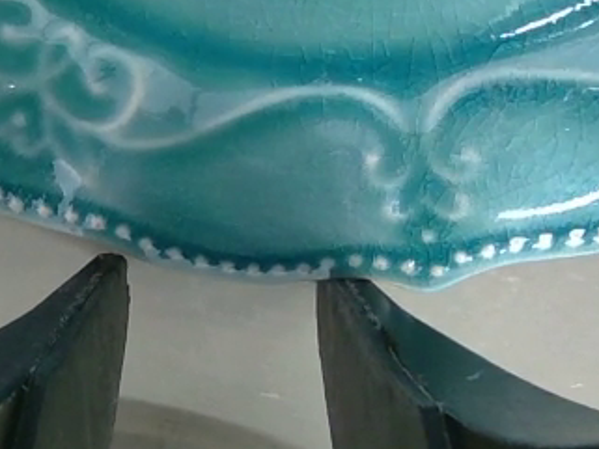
depth of the spot at column 583, row 315 relative to the spot at column 377, row 386, how much more
(Unit: mm) No need to be exact. ~63 mm
The spot at column 377, row 386 and the spot at column 583, row 315: distance (mm)? No need to be exact. ~79 mm
Of the spot at column 265, row 431 and the spot at column 21, row 138, which is a longer way from the camera? the spot at column 265, row 431
Hey, which is nearer the camera, the spot at column 180, row 246 or the spot at column 349, row 369? the spot at column 349, row 369
What depth does the camera see the spot at column 499, row 416 at (mm)? No need to be exact. ~74 mm
What's the 3D distance the spot at column 499, row 416 to the spot at column 265, row 431 (mm)? No need to be exact. ~114 mm
